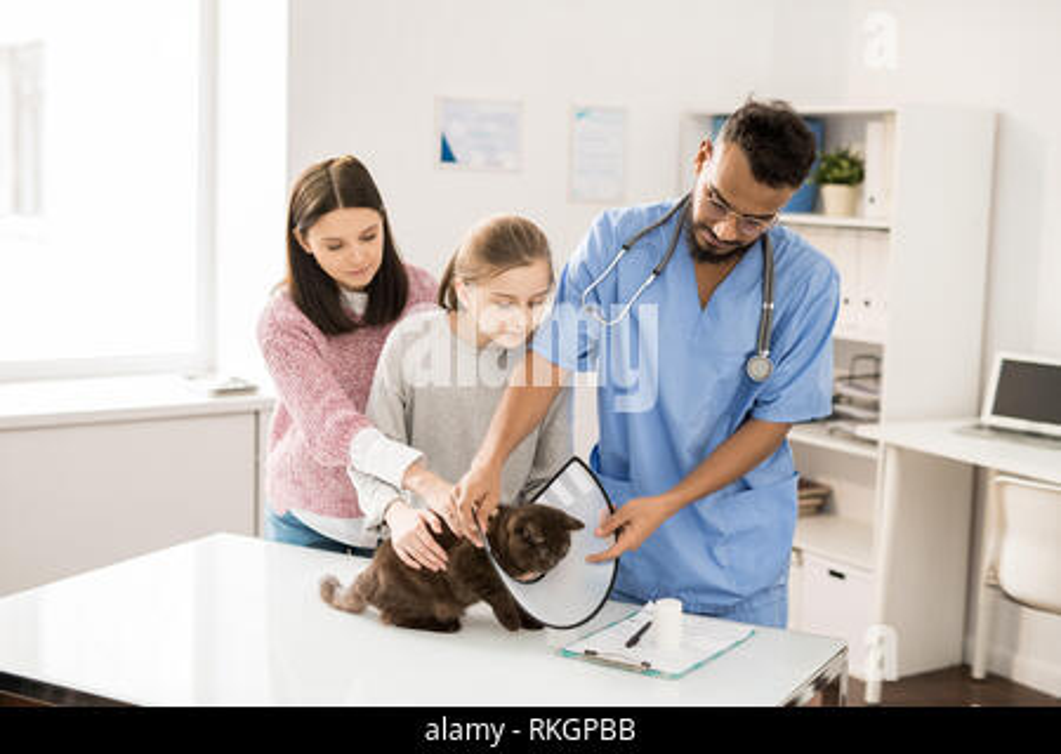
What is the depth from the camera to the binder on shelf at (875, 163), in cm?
372.9
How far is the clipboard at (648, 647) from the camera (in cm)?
160.5
